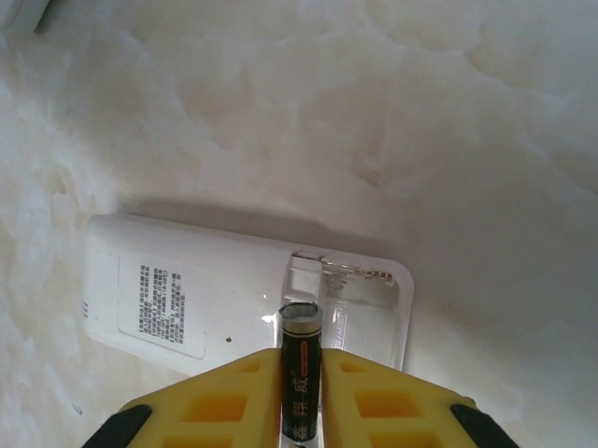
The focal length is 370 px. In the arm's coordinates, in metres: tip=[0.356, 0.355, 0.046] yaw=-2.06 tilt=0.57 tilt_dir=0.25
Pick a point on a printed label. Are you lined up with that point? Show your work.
Printed label: at (161, 301)
Spot straight below the gripper: (301, 366)
Offset right in the image ≈ -0.061 m
Offset up in the image ≈ 0.008 m
Image right, in the arm's axes = (cos(yaw), sin(yaw)) = (cos(-2.06), sin(-2.06)) = (-0.470, -0.883)
Image up, in the arm's axes = (-sin(yaw), cos(yaw)) = (0.883, -0.470)
Move = offset right × image right + offset up × image up = -0.061 × (-0.470, -0.883) + 0.008 × (0.883, -0.470) = (0.036, 0.050) m
New position = tip + move = (0.356, 0.355) + (0.036, 0.050) = (0.392, 0.405) m
Distance to move = √(0.036² + 0.050²) = 0.062 m
Lined up (within 0.02 m)? 0.062 ≥ 0.02, so no
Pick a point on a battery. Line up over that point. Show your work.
Battery: at (301, 327)
Spot straight below the gripper: (301, 366)
Offset right in the image ≈ 0.004 m
Offset up in the image ≈ 0.014 m
Image right, in the arm's axes = (cos(yaw), sin(yaw)) = (cos(-2.06), sin(-2.06)) = (-0.470, -0.883)
Image up, in the arm's axes = (-sin(yaw), cos(yaw)) = (0.883, -0.470)
Move = offset right × image right + offset up × image up = 0.004 × (-0.470, -0.883) + 0.014 × (0.883, -0.470) = (0.010, -0.010) m
New position = tip + move = (0.356, 0.355) + (0.010, -0.010) = (0.366, 0.345) m
Distance to move = √(0.010² + (-0.010)²) = 0.014 m
Lined up before the move (within 0.02 m)? 0.014 < 0.02, so yes
